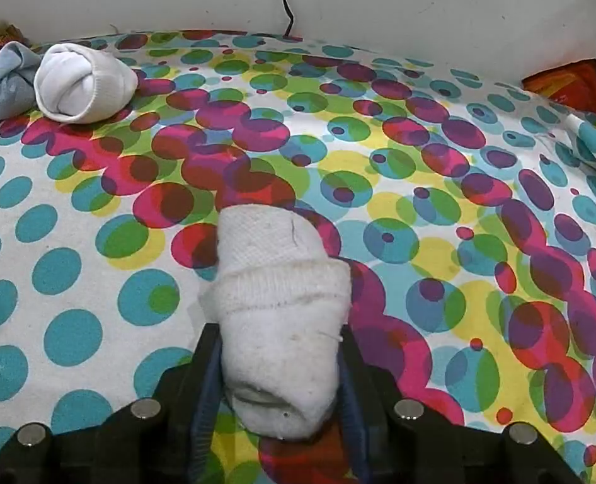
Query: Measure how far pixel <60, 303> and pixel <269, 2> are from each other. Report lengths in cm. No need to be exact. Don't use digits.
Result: twenty-six centimetres
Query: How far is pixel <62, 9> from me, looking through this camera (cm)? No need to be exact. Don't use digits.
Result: twenty-eight centimetres
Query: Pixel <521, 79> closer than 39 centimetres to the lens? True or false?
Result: true
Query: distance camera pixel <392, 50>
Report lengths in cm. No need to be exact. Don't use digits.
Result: twenty-eight centimetres
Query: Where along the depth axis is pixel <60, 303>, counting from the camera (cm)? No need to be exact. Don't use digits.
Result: thirteen centimetres
